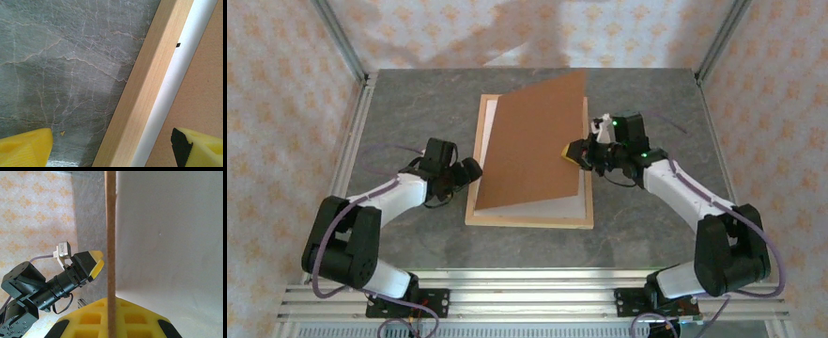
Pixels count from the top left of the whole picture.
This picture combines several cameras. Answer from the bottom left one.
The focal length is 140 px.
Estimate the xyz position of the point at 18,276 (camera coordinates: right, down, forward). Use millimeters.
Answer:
(-197, 48, 282)

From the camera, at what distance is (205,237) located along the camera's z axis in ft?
0.61

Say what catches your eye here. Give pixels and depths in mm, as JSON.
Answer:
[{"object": "white sheet", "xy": [167, 233], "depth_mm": 236}]

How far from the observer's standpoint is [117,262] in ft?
1.25

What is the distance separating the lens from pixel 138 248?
30.5 centimetres

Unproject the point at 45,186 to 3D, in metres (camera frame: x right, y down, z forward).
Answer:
(-0.343, -0.340, 0.682)

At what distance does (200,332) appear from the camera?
202 mm

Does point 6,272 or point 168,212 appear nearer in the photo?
point 168,212

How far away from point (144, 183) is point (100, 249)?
0.853 feet

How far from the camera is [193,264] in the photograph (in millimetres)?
202

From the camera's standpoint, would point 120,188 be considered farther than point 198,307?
Yes

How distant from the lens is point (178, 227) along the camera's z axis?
0.22 meters

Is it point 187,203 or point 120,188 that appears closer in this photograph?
point 187,203

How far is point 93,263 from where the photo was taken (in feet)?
1.08

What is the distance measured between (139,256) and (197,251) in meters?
0.13

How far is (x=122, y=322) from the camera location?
63 mm

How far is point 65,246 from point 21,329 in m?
0.22

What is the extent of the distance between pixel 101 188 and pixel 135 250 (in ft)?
0.80
